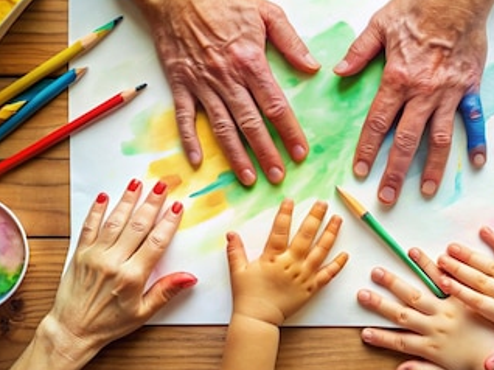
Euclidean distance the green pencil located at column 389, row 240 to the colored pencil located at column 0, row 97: 32 cm
